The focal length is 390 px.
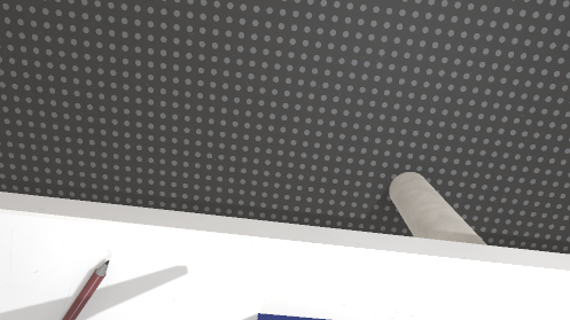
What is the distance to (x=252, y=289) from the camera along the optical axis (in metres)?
0.271

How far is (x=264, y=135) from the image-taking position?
87.5 cm

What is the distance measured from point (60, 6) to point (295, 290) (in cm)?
82.0

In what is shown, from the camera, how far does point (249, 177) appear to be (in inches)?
35.60

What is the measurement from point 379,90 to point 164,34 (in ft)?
1.534

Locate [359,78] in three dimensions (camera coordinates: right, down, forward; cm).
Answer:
(16.0, -17.4, 83.3)

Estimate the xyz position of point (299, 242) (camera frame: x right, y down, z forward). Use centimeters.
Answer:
(1.0, 5.6, 26.1)

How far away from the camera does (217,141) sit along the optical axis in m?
0.882

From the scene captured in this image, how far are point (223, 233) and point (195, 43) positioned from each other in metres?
0.650

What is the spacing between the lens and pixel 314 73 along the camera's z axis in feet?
2.732

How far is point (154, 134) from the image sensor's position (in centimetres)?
88.1

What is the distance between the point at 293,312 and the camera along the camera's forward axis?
276 mm

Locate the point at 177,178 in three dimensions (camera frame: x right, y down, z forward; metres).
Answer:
(-0.253, 0.044, 0.910)

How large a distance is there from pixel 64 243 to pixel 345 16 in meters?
0.695

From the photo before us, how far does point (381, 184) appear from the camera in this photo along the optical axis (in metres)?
0.900

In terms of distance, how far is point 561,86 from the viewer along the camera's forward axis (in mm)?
826
